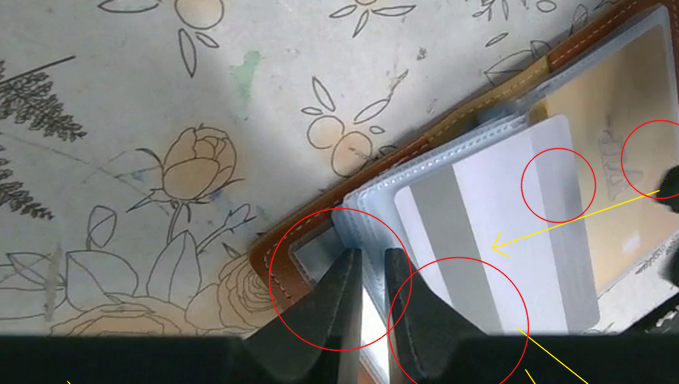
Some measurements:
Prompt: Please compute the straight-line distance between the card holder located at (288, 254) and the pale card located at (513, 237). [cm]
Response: ~7.0 centimeters.

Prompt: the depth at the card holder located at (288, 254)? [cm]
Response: ~14.4 centimeters.

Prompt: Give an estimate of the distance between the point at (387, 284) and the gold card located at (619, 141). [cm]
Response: ~10.0 centimeters.

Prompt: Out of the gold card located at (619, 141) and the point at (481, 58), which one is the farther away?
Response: The gold card located at (619, 141).

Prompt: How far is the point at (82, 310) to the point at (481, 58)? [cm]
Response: ~12.0 centimeters.

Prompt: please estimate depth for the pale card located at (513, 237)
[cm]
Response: ~16.4 centimeters.

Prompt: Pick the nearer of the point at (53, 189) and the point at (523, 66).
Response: The point at (53, 189).

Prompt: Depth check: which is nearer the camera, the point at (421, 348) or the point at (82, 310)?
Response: The point at (421, 348).

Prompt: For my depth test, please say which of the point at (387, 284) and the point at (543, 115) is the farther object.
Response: The point at (543, 115).

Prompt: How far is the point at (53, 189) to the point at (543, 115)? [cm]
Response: ~12.9 centimeters.

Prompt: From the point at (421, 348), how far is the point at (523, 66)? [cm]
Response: ~10.6 centimeters.

